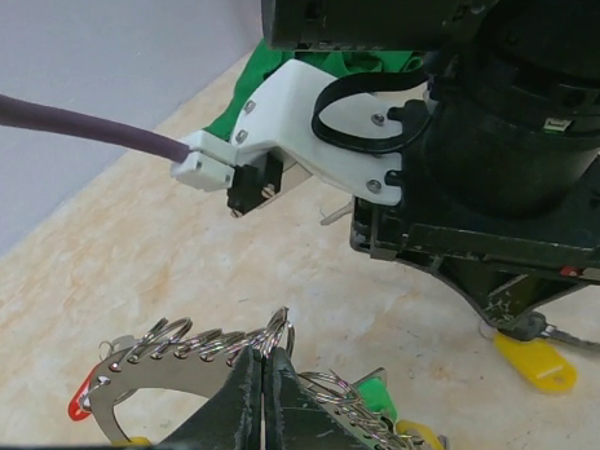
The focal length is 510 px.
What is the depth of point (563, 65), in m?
0.132
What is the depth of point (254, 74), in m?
0.474
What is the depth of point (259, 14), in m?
0.734
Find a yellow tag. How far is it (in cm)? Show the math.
Location: (538, 362)
Opposite edges: (521, 374), (549, 344)
Span in the image = √((549 − 521)² + (374 − 344)²) = 41 px
Actual span ≈ 2.1 cm
Depth = focal length × actual span ÷ span in the image = 510 × 2.1 ÷ 41 = 26.1 cm
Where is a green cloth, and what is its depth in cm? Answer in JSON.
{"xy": [338, 62], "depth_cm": 45.3}
